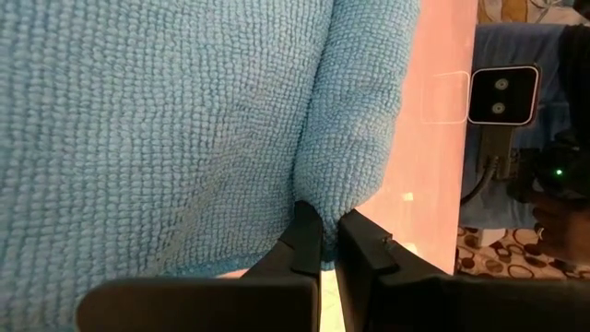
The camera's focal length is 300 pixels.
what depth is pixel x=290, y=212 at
about 4.4 inches

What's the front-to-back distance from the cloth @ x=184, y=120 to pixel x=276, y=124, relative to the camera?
about 1.0 inches

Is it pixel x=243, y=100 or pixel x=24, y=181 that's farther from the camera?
pixel x=243, y=100

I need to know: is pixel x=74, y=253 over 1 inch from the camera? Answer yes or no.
yes

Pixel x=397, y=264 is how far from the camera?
about 2.5 inches

